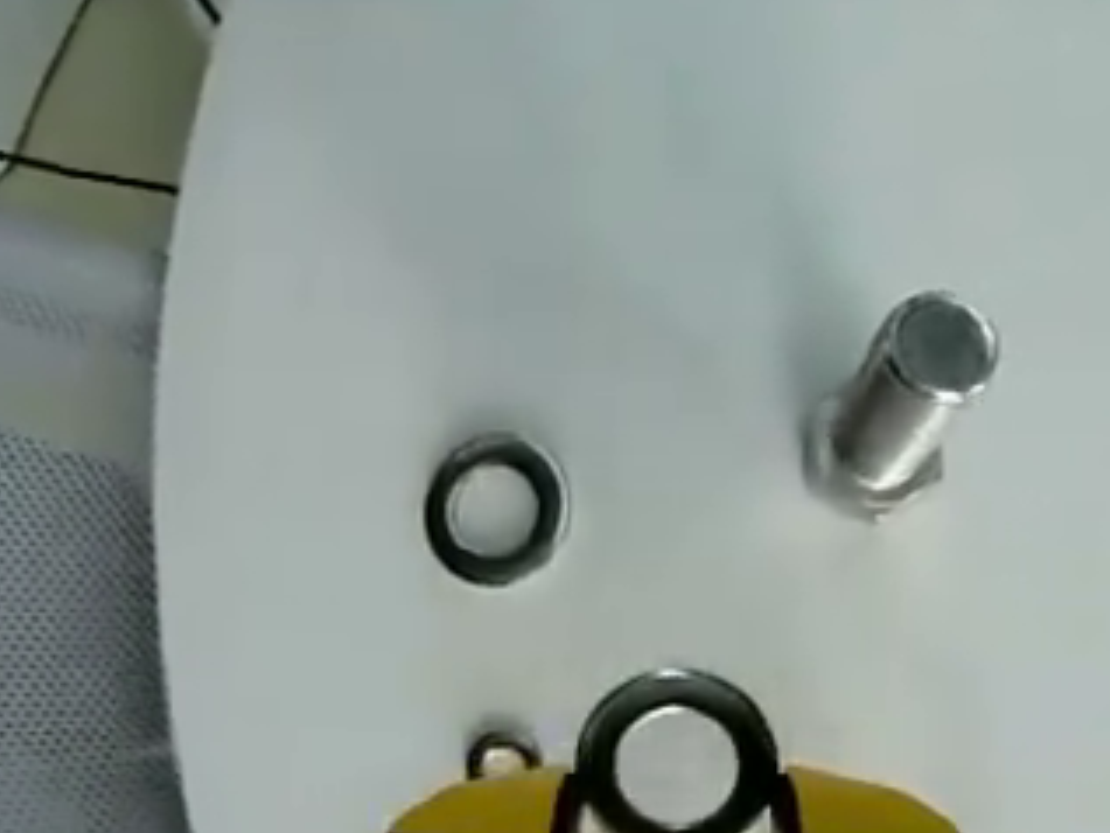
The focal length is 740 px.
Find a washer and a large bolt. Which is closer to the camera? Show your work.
Washer: pixel (484, 453), depth ≈ 18.0 cm
Large bolt: pixel (873, 435), depth ≈ 13.3 cm
Comparison: 13.3 < 18.0
Closer to the camera: large bolt
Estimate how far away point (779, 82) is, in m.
0.20
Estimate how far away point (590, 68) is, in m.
0.21
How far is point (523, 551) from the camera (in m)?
0.17
